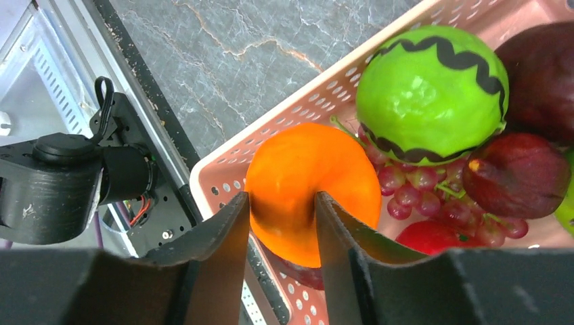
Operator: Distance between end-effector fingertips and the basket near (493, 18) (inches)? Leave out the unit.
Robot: 8
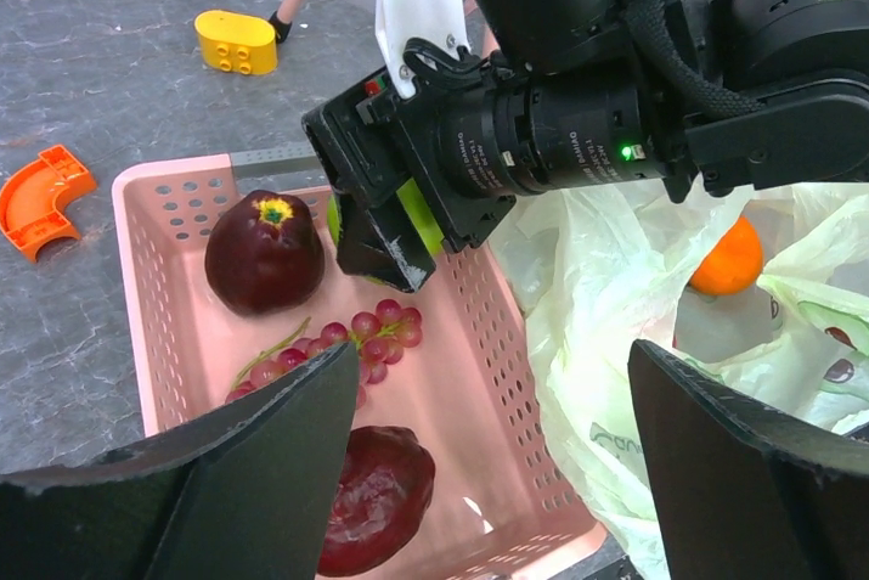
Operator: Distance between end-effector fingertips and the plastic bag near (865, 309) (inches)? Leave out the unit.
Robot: 12
